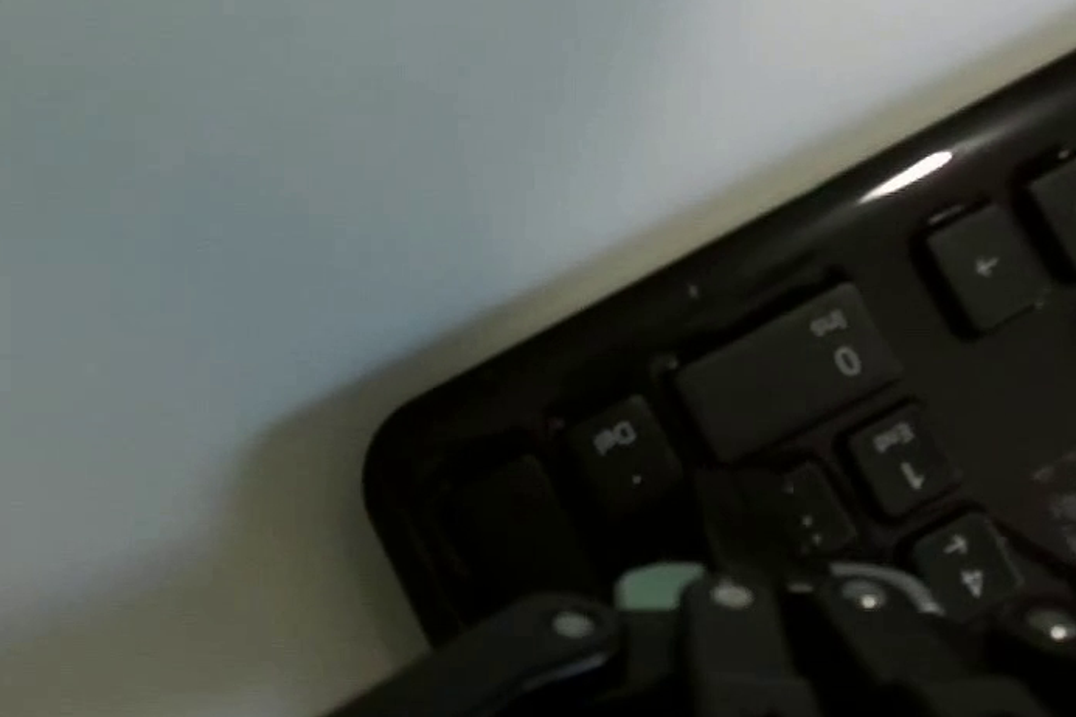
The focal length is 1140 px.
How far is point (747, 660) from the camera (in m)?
0.113
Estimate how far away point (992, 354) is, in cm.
18.0
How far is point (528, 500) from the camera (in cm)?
17.4
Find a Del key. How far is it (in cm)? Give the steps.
Location: (618, 450)
Edge pixels: (600, 414), (649, 502)
Size in pixels = sqrt((649 - 600)^2 + (502 - 414)^2) = 101 px
Physical size: about 1.5 cm
Distance from the camera = focal length * physical size / size in pixels = 1140 * 1.5 / 101 = 16.9 cm
